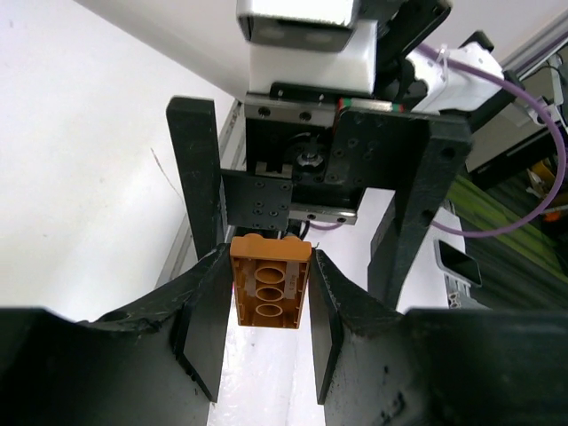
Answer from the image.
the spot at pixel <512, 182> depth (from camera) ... 3973 mm.
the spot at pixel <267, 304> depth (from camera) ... 161 mm.
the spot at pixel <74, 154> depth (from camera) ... 457 mm.
